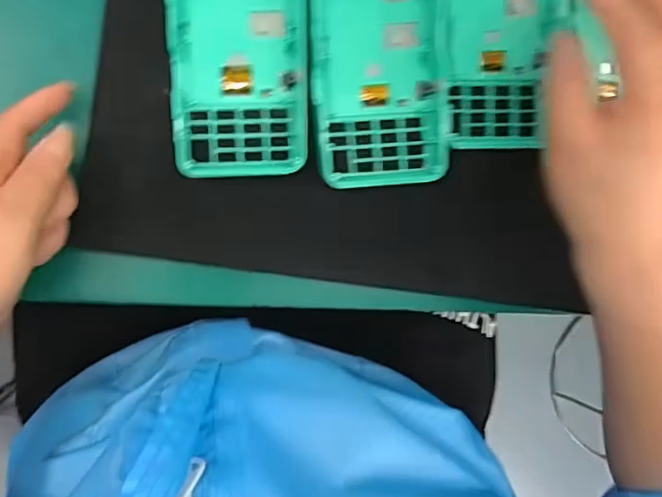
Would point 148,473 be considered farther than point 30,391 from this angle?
No

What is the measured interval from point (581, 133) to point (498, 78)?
0.10 metres

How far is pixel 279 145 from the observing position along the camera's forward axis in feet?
1.08

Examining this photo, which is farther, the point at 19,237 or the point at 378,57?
the point at 378,57

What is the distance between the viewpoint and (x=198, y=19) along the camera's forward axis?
1.027ft

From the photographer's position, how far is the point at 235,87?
0.32 m

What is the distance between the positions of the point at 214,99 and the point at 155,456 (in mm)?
205

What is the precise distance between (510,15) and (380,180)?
5.26 inches

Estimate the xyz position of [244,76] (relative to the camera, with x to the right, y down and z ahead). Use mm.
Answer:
(-53, -103, 320)

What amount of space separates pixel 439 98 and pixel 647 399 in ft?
0.64

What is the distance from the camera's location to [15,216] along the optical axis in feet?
0.81

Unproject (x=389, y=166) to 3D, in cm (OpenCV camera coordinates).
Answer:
(3.4, -5.2, 35.1)

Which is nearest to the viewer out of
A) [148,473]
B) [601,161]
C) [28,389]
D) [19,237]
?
[148,473]

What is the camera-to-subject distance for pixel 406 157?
1.151ft

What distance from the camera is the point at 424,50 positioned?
0.34m

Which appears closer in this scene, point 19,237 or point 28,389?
point 19,237

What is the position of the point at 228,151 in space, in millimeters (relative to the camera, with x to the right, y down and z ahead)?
(-64, -59, 325)

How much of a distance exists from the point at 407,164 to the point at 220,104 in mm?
122

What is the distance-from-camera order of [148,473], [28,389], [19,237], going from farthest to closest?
[28,389]
[19,237]
[148,473]

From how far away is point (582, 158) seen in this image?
28.1cm

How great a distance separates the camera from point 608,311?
1.011 ft

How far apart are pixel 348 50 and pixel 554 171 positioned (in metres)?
0.14

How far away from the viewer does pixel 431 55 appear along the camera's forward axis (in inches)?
13.55
